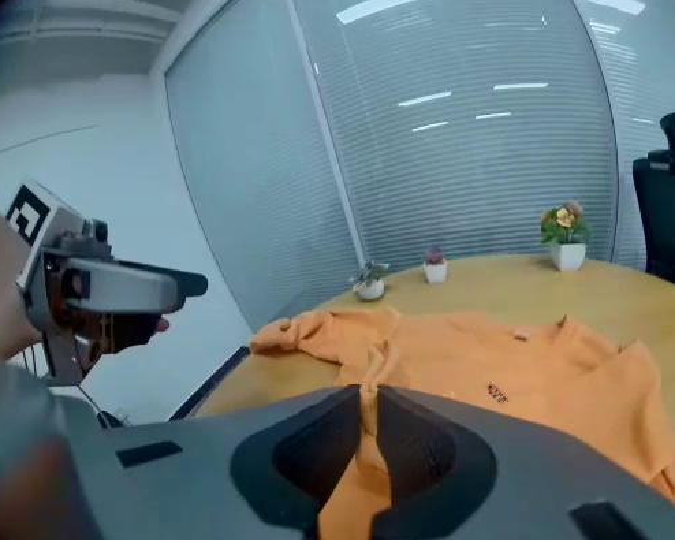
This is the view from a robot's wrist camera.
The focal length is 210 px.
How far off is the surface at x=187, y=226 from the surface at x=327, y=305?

1259 millimetres

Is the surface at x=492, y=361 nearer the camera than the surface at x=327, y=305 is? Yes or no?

Yes

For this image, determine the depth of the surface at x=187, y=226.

1236 millimetres

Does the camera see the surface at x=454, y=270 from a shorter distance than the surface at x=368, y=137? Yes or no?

Yes

